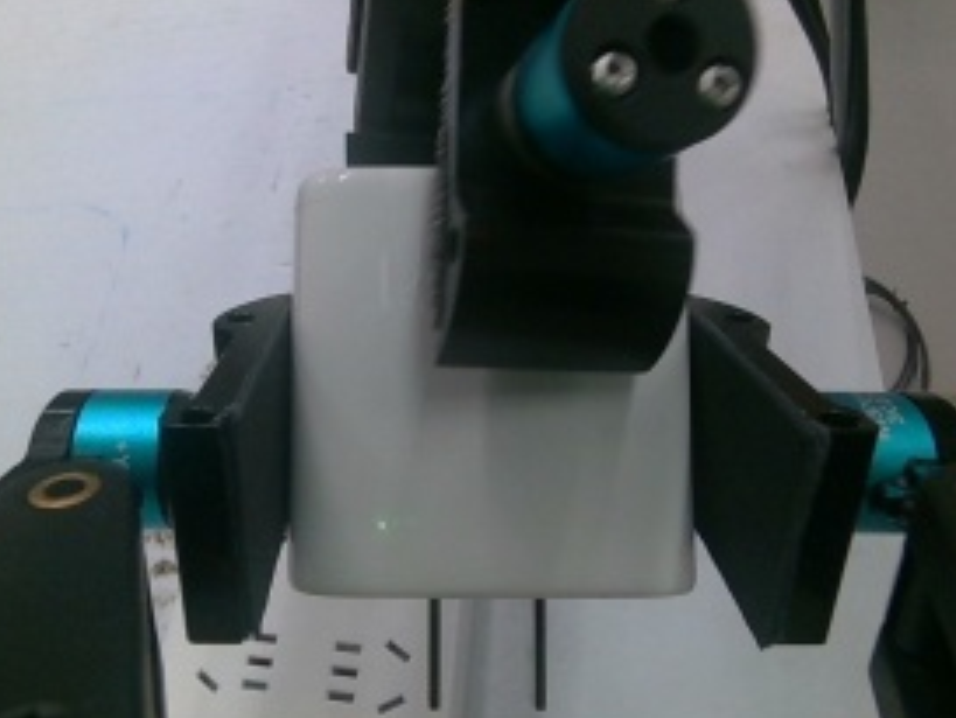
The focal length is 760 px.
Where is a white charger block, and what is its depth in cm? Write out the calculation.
Position in the image: (492, 481)
Opposite edges: (295, 383), (688, 383)
Span in the image = 688 − 295 = 393 px
Physical span ≈ 4.8 cm
Depth = focal length × physical span ÷ span in the image = 760 × 4.8 ÷ 393 = 9.3 cm
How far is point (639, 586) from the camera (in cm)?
8.9
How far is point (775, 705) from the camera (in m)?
0.212
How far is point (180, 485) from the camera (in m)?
0.075
